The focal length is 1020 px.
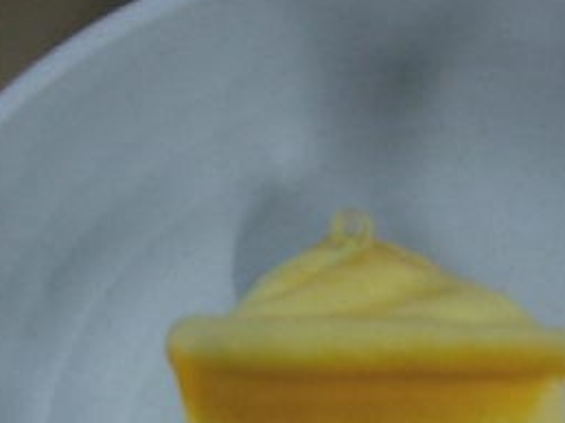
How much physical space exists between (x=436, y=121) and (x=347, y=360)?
46 mm

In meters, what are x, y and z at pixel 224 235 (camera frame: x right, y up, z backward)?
(-0.009, -0.004, -0.165)

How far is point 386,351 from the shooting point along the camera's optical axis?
12.5cm

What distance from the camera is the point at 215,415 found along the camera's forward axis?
132 mm

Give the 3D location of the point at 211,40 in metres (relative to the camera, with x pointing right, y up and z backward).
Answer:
(-0.009, 0.022, -0.140)

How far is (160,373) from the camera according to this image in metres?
0.173

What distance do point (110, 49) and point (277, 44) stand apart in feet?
0.073

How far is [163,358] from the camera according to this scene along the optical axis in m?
0.172

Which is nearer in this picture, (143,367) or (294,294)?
(294,294)

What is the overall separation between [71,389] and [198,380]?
47mm

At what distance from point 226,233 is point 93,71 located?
0.038 meters

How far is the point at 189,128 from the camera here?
15.2 centimetres

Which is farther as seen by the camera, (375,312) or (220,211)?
(220,211)

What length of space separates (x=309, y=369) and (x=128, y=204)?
0.156 ft

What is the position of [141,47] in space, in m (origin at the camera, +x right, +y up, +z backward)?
(-0.018, 0.021, -0.137)

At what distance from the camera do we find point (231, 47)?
141 millimetres

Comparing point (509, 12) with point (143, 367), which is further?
point (143, 367)

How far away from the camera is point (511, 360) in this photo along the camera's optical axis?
128mm

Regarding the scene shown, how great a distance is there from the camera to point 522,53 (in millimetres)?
143

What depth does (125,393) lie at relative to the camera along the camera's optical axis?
0.174m
